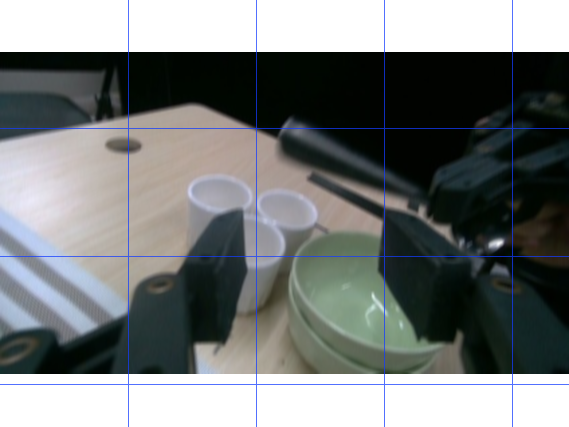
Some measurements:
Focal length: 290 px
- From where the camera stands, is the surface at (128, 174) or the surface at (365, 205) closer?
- the surface at (128, 174)
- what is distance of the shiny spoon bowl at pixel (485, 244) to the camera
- 15.0 cm
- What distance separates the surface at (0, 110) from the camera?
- 85.2 cm
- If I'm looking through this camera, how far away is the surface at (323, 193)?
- 47.1 cm
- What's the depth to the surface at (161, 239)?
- 31.2 cm
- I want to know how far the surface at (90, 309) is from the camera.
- 23.3 cm
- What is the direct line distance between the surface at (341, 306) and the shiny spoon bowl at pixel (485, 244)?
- 14.6 cm
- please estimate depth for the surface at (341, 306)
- 26.8 cm
